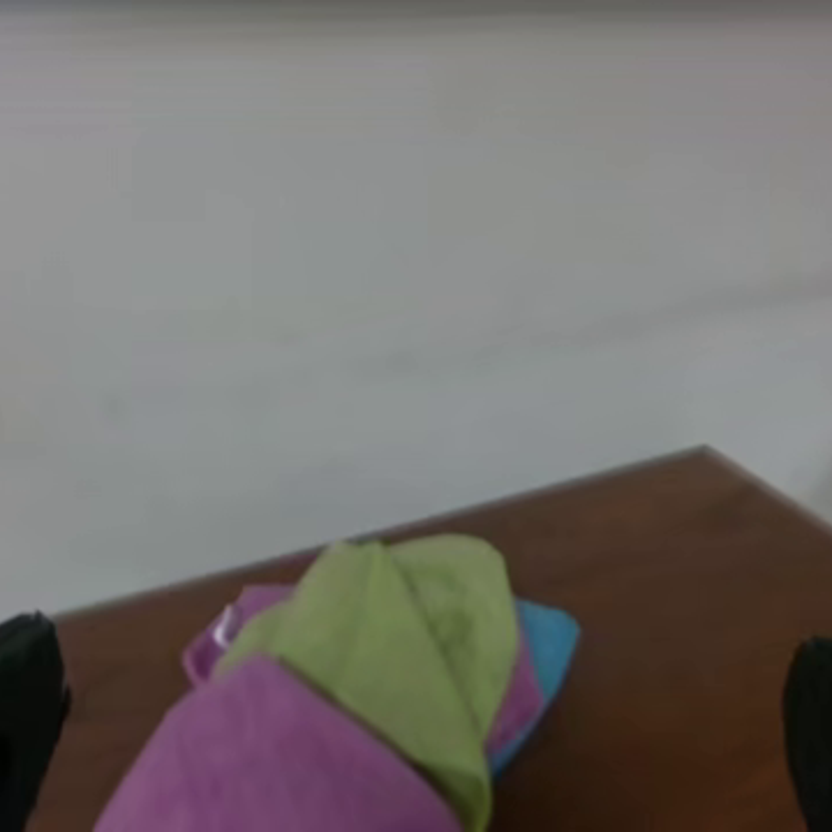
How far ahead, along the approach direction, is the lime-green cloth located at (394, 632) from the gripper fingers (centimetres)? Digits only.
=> 24.0
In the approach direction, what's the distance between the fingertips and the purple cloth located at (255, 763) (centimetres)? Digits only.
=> 15.7
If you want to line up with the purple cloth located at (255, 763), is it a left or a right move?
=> left
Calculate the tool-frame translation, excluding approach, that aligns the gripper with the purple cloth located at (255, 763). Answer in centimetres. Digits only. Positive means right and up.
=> -7.2, -19.9
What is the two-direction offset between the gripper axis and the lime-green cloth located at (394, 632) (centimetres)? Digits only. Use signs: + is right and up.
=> -1.6, -19.8
